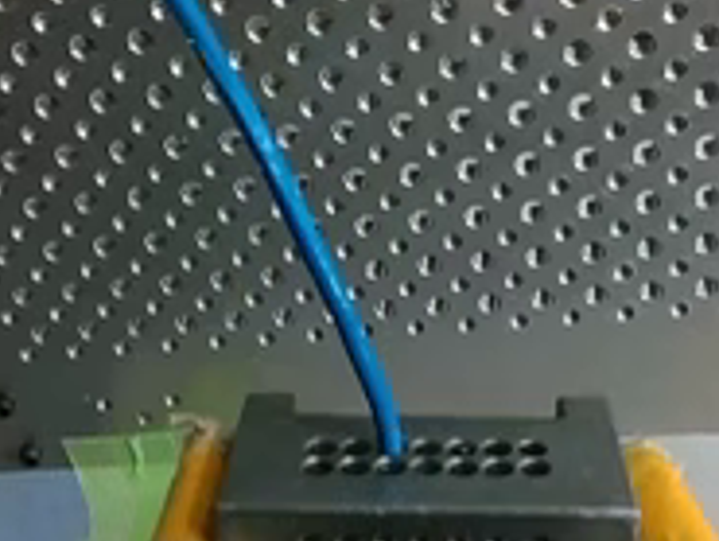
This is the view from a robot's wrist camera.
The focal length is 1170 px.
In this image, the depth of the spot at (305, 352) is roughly 45.4 cm.
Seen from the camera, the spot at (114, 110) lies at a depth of 39.6 cm.
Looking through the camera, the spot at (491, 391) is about 45.2 cm away.
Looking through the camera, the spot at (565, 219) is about 40.0 cm away.
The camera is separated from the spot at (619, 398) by 44.7 cm.
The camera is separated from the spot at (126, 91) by 39.0 cm.
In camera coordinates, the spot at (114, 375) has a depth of 47.4 cm.
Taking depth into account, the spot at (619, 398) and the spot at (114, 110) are 21.5 cm apart.
